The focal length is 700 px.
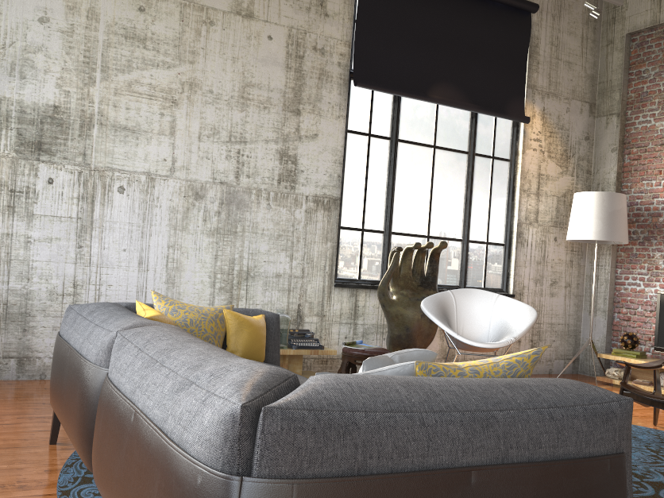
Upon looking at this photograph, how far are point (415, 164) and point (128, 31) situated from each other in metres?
3.40

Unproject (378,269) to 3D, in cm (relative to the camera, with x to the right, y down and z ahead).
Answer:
(51, 23, 777)

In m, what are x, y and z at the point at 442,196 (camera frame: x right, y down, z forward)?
(1.28, -0.61, 8.20)

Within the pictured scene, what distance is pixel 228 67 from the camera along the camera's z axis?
675 cm

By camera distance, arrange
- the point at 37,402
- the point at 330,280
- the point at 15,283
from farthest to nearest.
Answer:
the point at 330,280 → the point at 15,283 → the point at 37,402

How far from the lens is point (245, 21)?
6.84 meters

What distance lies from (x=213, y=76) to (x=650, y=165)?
5.41 metres

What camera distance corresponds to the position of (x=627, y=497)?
2010 mm

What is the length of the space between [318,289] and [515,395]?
5364mm

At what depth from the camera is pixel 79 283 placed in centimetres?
608

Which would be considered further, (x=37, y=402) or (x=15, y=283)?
(x=15, y=283)

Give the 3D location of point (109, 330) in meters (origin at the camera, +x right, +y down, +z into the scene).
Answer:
(-0.94, 0.35, 2.95)

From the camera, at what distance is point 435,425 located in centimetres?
174

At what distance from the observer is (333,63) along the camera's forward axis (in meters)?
7.33

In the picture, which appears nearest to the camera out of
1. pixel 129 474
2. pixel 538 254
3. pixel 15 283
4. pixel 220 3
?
pixel 129 474

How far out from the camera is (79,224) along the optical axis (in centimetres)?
608

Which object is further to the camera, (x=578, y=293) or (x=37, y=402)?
(x=578, y=293)

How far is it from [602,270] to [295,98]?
4.61 metres

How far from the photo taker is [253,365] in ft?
6.16

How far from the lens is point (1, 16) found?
5.76m

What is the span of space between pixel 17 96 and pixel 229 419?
516cm

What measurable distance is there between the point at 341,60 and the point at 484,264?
9.80 feet
